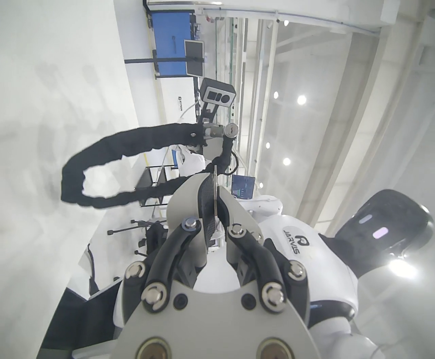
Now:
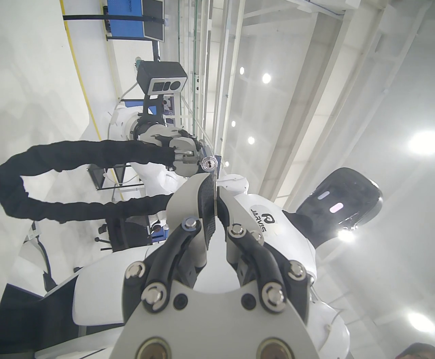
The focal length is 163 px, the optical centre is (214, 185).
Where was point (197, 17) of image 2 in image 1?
[233, 51]
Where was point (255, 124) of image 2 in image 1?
[290, 145]
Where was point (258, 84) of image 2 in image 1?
[293, 106]
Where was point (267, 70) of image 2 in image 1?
[302, 92]
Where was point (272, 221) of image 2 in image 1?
[307, 243]
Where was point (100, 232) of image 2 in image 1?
[139, 245]
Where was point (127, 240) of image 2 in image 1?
hidden
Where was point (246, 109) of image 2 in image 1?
[281, 130]
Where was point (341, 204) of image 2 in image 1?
[385, 229]
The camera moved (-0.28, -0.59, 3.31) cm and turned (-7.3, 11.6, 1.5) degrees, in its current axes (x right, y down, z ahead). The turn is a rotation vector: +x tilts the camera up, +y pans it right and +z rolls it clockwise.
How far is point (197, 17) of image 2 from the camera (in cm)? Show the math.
In image 1: (233, 51)
Lens distortion: too large to triangulate
Depth by eye: about 350.7 cm
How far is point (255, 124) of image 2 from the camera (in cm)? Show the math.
In image 1: (290, 145)
Lens distortion: small
Corrected for the turn = (290, 145) rotated by (7.3, -11.6, -1.5) degrees = (254, 124)
Parallax in x = 254 - 255 = -1 px, too small to triangulate
Depth by eye: about 431.9 cm
